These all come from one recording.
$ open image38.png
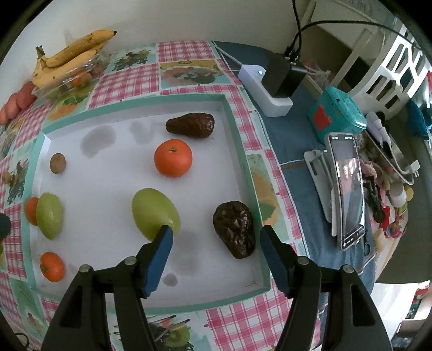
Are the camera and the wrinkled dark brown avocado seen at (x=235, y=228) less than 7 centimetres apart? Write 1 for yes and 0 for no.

0

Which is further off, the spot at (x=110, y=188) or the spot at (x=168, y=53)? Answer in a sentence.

I think the spot at (x=168, y=53).

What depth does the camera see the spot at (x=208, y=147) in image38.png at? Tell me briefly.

Depth: 19.1 centimetres.

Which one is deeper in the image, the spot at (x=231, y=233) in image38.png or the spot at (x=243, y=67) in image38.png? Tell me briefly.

Probably the spot at (x=243, y=67) in image38.png.

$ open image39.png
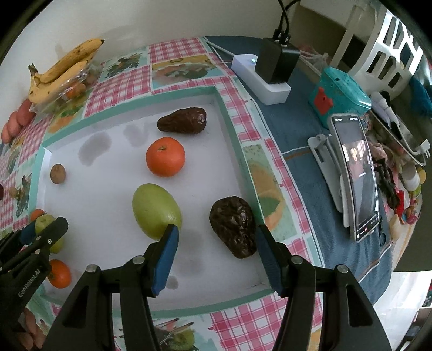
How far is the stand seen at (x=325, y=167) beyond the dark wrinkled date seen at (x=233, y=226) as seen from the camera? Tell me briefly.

Roughly 5.7 centimetres.

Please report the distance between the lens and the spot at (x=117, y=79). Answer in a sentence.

That's 23.1 centimetres.

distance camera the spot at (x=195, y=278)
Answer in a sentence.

It's about 13.7 centimetres away.

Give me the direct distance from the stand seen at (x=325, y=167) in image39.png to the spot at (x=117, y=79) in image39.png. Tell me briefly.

Straight line: 38.2 centimetres.

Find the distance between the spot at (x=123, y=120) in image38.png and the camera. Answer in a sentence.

Its depth is about 18.7 centimetres.

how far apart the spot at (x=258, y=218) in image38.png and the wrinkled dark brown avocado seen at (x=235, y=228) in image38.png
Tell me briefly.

Best guess: 2.5 centimetres.

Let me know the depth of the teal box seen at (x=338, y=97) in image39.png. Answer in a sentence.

It's 16.0 centimetres away.

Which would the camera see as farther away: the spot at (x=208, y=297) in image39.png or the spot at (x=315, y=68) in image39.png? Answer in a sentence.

The spot at (x=315, y=68) in image39.png lies farther out.

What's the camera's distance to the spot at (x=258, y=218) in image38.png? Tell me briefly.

About 14.7 centimetres from the camera.

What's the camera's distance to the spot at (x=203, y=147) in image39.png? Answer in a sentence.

I'd say 18.0 centimetres.

